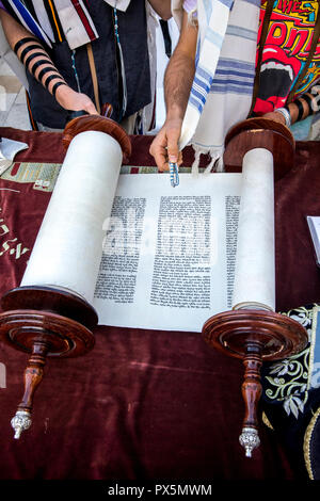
depth from camera for the rolled parchment located at [76, 216]
A. 1065 millimeters B. 2094 millimeters
A.
What's the depth of the turned wood knob located at [251, 398] in this frame?
A. 438 millimeters B. 1841 millimeters C. 3775 millimeters D. 898 millimeters
D.
how far away is the wooden scroll roller located at [257, 265] from the camera in this shot
A. 1407 millimeters B. 993 millimeters
B.
